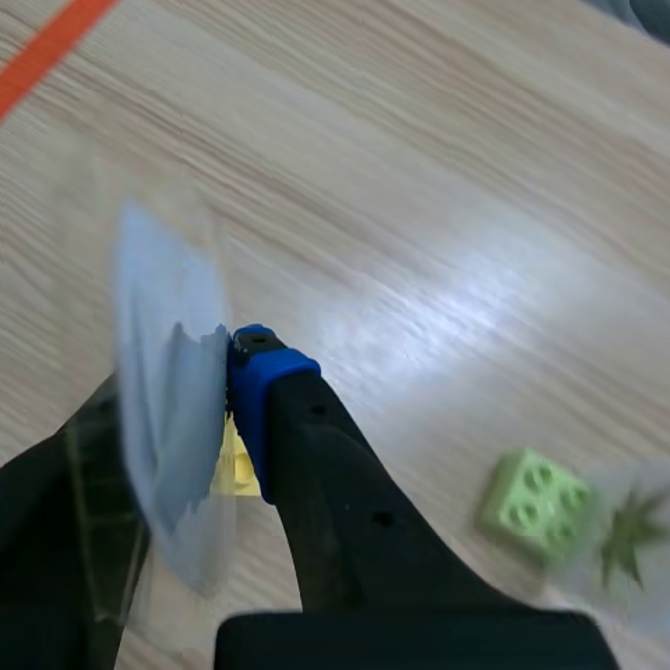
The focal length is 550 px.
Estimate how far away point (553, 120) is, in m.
0.30
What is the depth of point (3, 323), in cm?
23.9
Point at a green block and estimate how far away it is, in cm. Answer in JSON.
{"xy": [538, 504], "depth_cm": 22.1}
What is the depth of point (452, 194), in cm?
27.9
